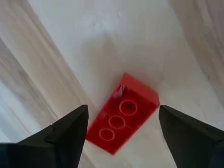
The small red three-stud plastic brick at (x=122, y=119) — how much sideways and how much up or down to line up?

left: 0.2 cm, down: 0.6 cm

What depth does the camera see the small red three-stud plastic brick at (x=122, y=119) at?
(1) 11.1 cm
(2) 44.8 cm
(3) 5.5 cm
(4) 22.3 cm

(1)

